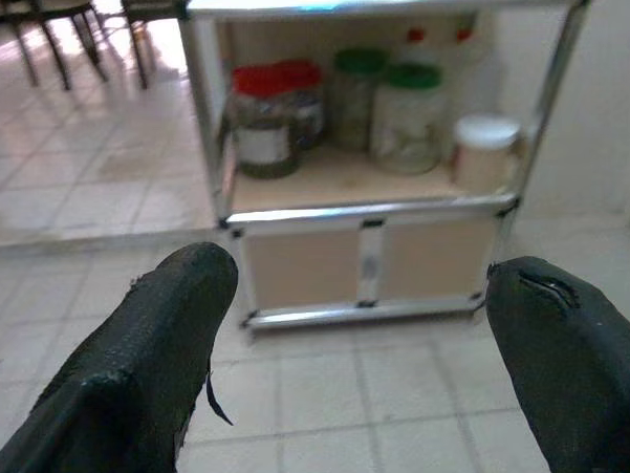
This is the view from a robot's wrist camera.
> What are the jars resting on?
The cabinet's shelf
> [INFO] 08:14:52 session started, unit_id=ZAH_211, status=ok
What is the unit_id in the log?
ZAH_211
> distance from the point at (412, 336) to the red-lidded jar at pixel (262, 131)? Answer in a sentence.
The distance is about 577 millimetres.
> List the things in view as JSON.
["gripper fingers", "cabinet", "red-lidded jars", "green-lidded jars", "white-lidded tub", "bottles with red caps", "chair legs", "tiled floor"]
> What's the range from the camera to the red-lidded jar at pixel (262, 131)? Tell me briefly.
831 millimetres.
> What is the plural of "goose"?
Geese
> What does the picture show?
Two dark gripper fingers face a metal-framed cabinet holding jars and bottles on a tiled floor.
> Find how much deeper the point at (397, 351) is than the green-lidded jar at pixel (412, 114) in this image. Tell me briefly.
Looks like 149 millimetres.
